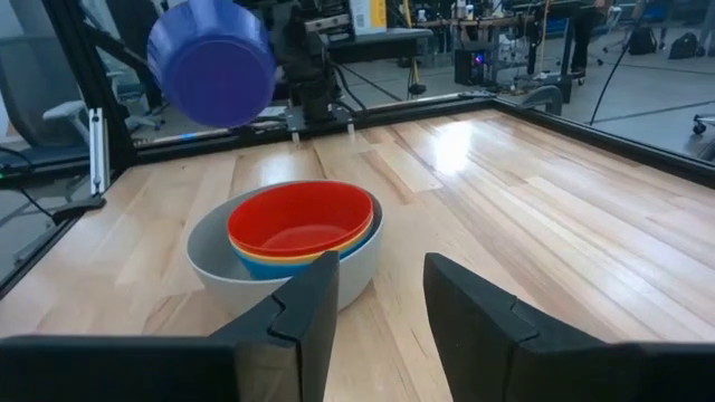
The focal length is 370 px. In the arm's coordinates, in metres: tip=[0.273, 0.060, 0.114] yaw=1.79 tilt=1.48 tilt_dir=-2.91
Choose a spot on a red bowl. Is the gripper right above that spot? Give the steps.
Red bowl: at (299, 219)
Spot straight below the gripper: below the image
Gap right in the image ≈ -0.074 m
Gap up in the image ≈ 0.208 m
Image right, in the arm's axes = (cos(yaw), sin(yaw)) = (cos(1.79), sin(1.79)) = (-0.217, 0.976)
Image up, in the arm's axes = (-sin(yaw), cos(yaw)) = (-0.976, -0.217)
Move = gap right × image right + gap up × image up = -0.074 × (-0.217, 0.976) + 0.208 × (-0.976, -0.217) = (-0.187, -0.117) m
New position = tip + move = (0.273, 0.060) + (-0.187, -0.117) = (0.086, -0.057) m
Distance to move = √((-0.187)² + (-0.117)²) = 0.221 m
Lined up (within 0.02 m)? 0.221 ≥ 0.02, so no
